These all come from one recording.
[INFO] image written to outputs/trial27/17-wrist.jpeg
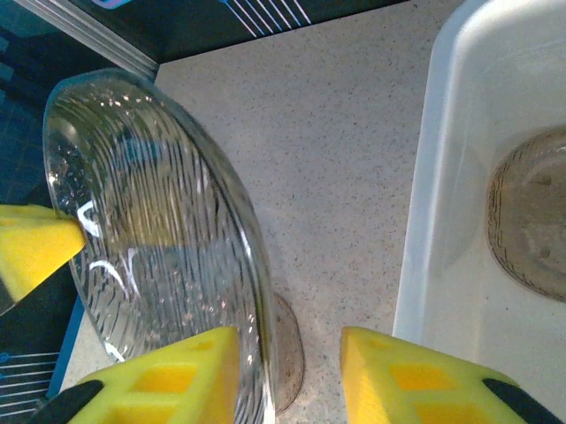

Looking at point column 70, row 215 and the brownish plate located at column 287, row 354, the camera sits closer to point column 70, row 215.
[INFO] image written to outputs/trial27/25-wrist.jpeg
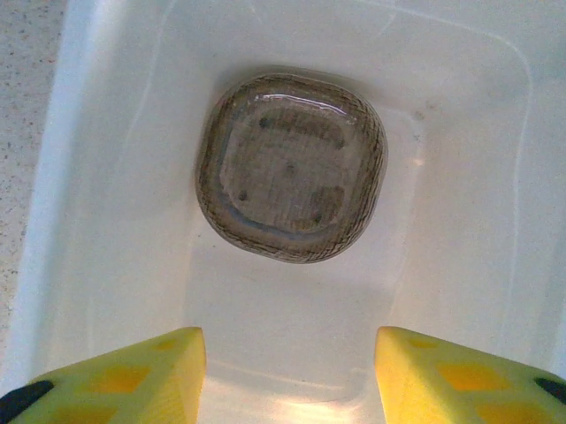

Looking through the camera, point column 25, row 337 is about 5.8 inches away.
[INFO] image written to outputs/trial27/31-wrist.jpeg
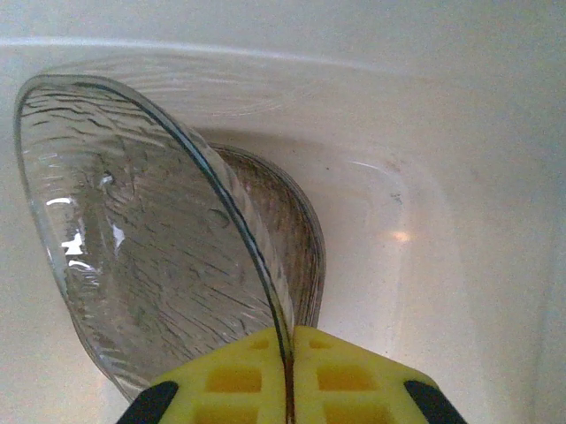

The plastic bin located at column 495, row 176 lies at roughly 7.2 inches from the camera.
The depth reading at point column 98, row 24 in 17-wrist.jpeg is 26.3 inches.
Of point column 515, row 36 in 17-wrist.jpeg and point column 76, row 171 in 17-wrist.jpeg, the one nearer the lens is point column 76, row 171 in 17-wrist.jpeg.
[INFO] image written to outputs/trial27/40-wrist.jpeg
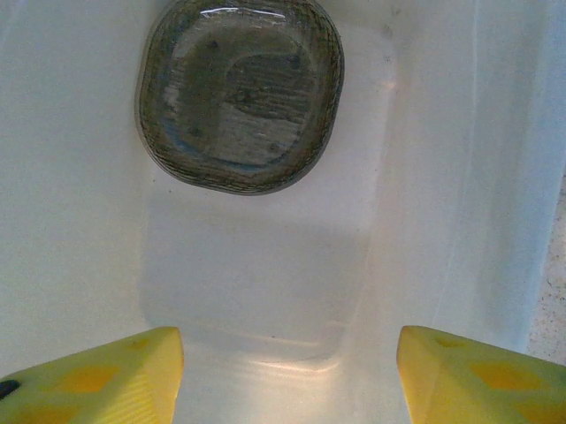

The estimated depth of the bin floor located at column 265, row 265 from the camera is 11.3 inches.
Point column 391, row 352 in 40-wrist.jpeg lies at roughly 11.1 inches from the camera.
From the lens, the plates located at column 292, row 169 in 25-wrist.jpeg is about 11.6 inches away.
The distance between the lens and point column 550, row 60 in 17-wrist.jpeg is 8.6 inches.
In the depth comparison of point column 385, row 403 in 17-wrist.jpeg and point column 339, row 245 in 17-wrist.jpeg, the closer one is point column 385, row 403 in 17-wrist.jpeg.
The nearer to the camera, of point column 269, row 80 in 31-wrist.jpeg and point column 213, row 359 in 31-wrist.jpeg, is point column 213, row 359 in 31-wrist.jpeg.
